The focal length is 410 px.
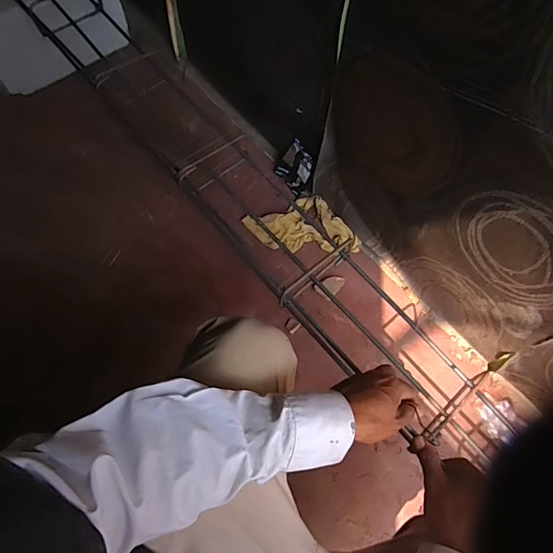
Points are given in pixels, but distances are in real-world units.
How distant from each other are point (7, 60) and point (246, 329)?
1.00 metres

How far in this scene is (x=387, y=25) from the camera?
542 mm

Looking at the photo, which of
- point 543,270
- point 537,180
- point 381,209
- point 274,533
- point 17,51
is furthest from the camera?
point 17,51

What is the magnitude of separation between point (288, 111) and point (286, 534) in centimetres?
76.9

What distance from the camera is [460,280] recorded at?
74.7cm

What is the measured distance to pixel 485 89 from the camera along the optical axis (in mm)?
496

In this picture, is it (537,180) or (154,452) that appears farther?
(537,180)

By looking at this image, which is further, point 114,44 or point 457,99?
point 114,44

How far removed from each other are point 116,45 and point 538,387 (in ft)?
3.94

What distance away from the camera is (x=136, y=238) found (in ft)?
3.08

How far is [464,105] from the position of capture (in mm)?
533

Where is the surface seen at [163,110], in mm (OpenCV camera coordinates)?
(-258, -378, 946)

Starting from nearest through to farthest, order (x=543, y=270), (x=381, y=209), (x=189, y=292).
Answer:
(x=543, y=270)
(x=381, y=209)
(x=189, y=292)

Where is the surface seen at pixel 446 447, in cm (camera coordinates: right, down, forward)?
(32.0, 32.1, 77.9)

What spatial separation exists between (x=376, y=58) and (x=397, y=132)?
11.8 cm

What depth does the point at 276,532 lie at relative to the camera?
0.42 meters

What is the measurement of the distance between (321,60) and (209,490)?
666mm

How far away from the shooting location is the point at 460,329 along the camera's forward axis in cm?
84.0

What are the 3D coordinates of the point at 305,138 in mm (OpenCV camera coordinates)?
(63, -296, 891)

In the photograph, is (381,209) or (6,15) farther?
(6,15)

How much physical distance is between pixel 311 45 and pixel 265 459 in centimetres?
65.4

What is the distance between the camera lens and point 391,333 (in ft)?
2.80

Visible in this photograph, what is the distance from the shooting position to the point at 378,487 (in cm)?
73.9
